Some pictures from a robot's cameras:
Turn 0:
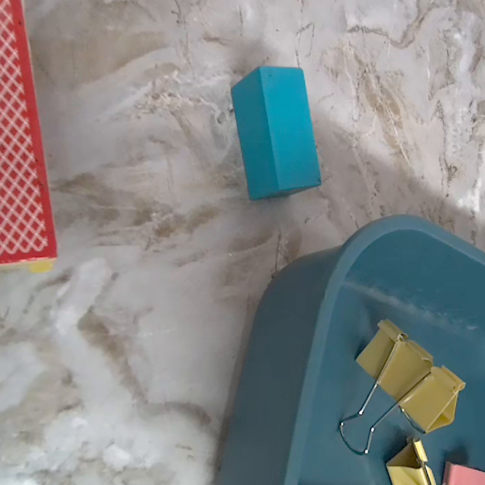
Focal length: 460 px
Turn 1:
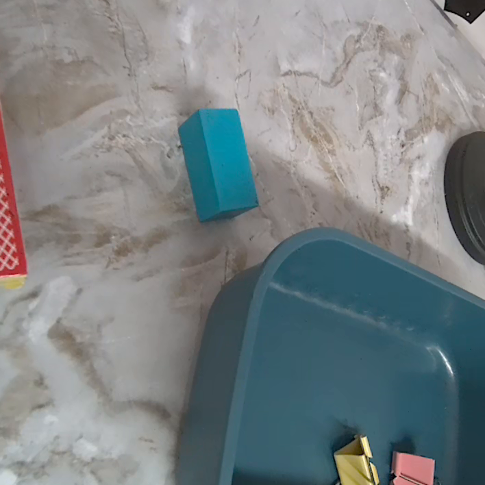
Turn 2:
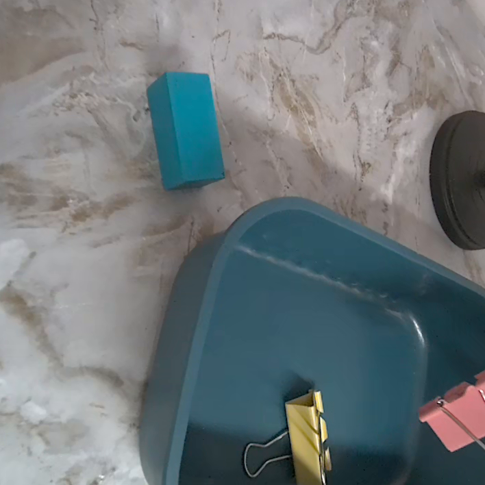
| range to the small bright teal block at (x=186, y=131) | 22.7 centimeters. |
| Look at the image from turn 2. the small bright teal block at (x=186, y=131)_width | 3.3 centimeters. |
